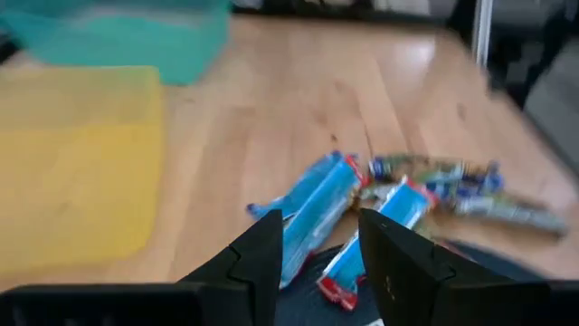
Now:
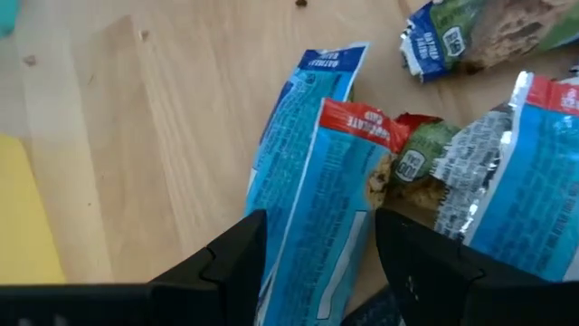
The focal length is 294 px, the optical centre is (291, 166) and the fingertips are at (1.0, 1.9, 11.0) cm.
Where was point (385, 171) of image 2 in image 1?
[357, 191]
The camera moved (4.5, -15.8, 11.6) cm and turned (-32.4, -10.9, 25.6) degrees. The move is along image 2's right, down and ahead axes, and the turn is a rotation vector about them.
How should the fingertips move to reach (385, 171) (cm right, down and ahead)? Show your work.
Match in image 1: (357, 191)
Lens distortion: small
Without the rotation = (357, 191) rotated by (32.4, 10.9, -25.6) degrees = (397, -43)
Parallax in y = -43 - 171 = -214 px
Pixels from centre = -43 - 166 = -209 px
Depth = (focal length · move down - pixels from centre · move ahead) / parallax = (294 · (-15.8) - (-209) · 11.6) / (-214) = (-4645.2 - (-2424.4)) / (-214) = -2220.8 / (-214) = 10.4 cm
Right of the camera = (x - centre x) · depth / focal length = (385 - 291) · 10.4 / 294 = 3.3 cm
Down from the camera = (y - centre y) · depth / focal length = (171 - 166) · 10.4 / 294 = 0.2 cm
From the fingertips = (right, down, depth) - fingertips = (3.3, 0.2, 10.4) - (1.0, 1.9, 11.0) = (2.3, -1.7, -0.6) cm
Is that point where the fingertips would close? maybe
